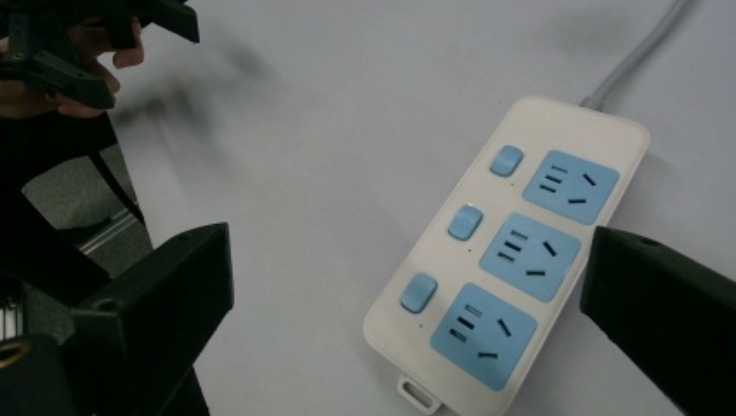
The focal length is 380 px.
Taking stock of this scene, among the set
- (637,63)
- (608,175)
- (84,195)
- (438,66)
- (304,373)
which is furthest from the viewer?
(84,195)

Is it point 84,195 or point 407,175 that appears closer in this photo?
point 407,175

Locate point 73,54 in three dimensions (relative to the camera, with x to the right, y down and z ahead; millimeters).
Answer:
(-195, -102, 248)

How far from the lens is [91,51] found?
313 mm

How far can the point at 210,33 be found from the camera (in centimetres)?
42.5

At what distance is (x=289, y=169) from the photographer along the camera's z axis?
11.13 inches

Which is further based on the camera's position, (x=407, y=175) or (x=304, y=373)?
(x=407, y=175)

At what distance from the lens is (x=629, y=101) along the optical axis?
0.750ft

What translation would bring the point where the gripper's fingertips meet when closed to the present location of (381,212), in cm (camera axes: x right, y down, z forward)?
(0.0, -0.4, 12.7)

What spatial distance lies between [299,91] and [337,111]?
2.02 inches

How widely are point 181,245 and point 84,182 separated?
1971 mm

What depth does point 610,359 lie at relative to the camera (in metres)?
0.17

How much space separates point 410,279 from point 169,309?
12.8cm

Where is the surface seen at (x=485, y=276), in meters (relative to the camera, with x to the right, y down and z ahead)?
(0.053, 0.031, 0.171)

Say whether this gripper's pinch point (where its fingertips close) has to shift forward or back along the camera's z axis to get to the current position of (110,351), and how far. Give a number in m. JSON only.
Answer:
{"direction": "back", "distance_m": 0.056}

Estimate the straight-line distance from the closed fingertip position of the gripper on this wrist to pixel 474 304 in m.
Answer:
0.08

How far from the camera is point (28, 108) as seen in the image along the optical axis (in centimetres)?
32.1

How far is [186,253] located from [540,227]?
6.05 inches

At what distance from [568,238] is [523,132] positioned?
65mm

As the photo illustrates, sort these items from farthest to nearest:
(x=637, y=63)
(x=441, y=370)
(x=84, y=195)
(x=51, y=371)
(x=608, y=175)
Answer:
(x=84, y=195), (x=637, y=63), (x=608, y=175), (x=441, y=370), (x=51, y=371)

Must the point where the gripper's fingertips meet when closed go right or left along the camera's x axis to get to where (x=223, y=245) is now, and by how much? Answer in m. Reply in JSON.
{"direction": "left", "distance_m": 0.044}

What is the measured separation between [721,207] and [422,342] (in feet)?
0.54

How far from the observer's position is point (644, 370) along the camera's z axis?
0.257ft

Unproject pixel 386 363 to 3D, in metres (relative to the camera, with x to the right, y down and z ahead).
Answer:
(0.010, 0.080, 0.193)

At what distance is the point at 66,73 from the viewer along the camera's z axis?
0.737 feet

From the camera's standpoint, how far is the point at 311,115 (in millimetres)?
306
